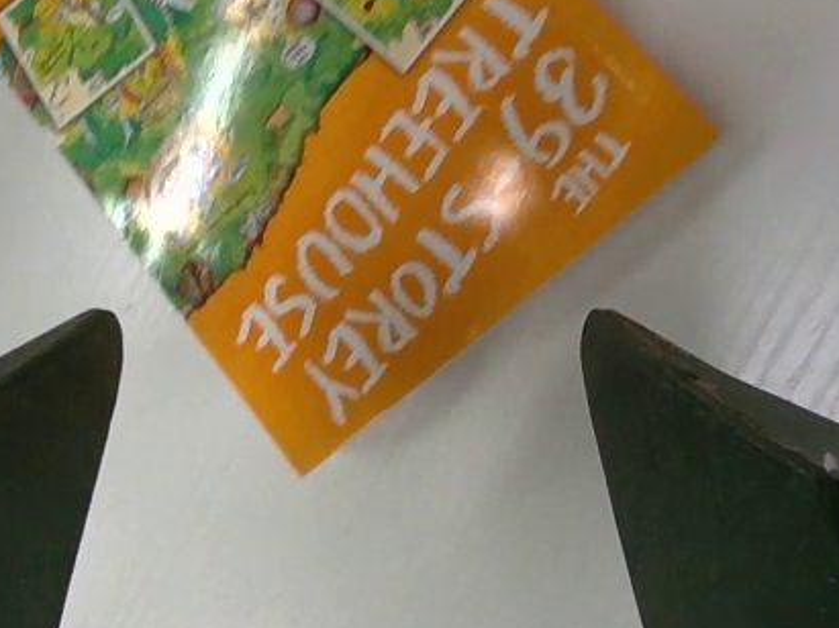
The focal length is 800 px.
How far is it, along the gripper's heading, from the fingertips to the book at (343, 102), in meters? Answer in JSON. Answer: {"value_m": 0.065}
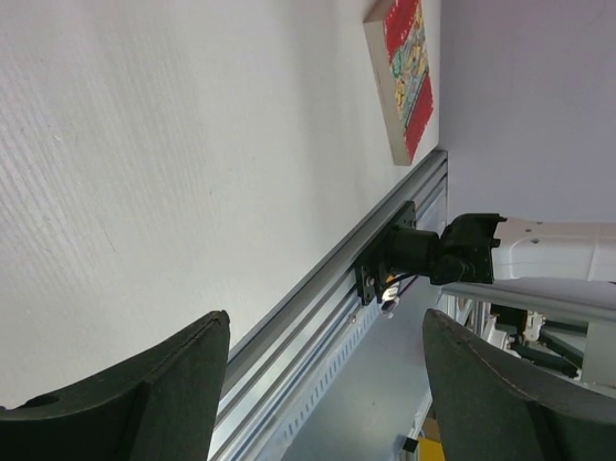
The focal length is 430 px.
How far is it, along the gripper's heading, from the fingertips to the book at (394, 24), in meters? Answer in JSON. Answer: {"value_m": 0.427}
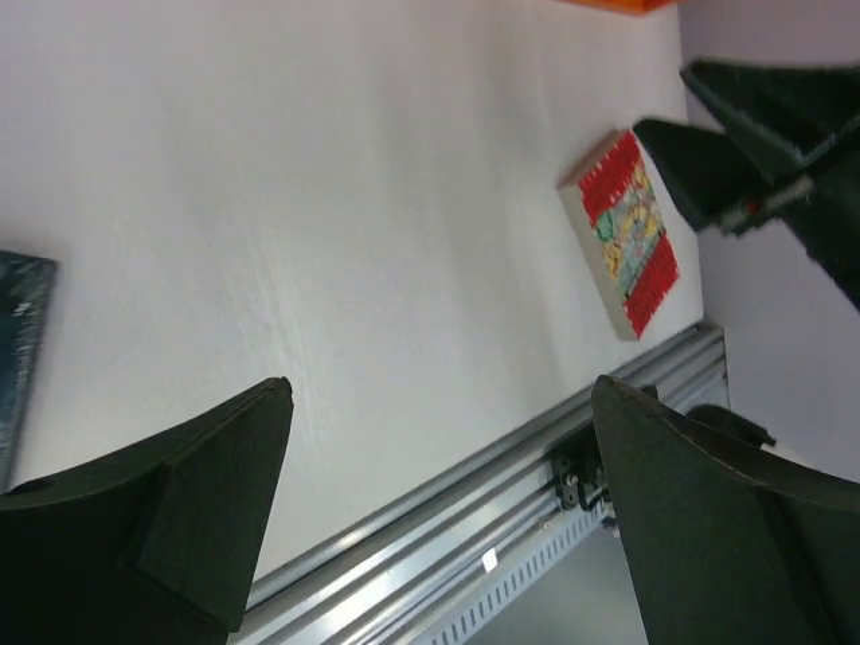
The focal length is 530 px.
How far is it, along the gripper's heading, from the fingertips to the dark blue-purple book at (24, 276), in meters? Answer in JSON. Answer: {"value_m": 0.088}
